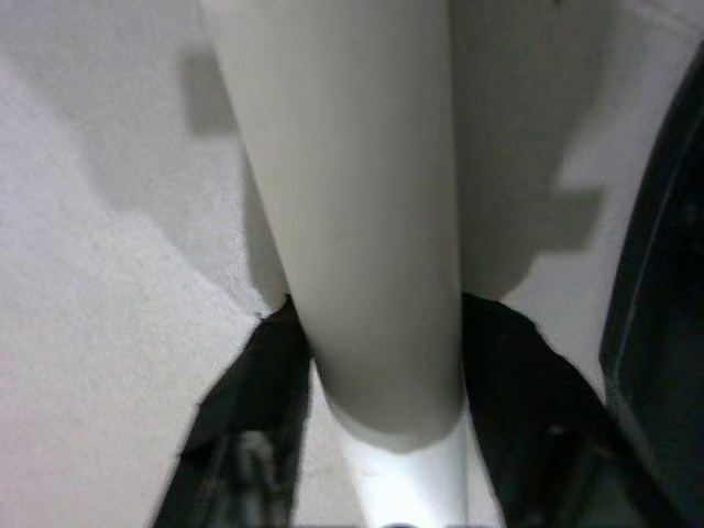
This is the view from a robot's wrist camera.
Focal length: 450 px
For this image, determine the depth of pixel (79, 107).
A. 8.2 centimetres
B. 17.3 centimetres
A.
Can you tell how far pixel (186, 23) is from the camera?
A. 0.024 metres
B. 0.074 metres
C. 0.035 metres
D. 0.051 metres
B.
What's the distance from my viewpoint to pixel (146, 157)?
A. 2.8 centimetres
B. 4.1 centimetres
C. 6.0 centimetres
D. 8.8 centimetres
D.
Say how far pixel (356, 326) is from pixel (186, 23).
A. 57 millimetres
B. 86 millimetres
A.
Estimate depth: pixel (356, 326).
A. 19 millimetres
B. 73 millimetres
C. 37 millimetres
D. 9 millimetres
B.
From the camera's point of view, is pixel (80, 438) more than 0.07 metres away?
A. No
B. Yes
B.
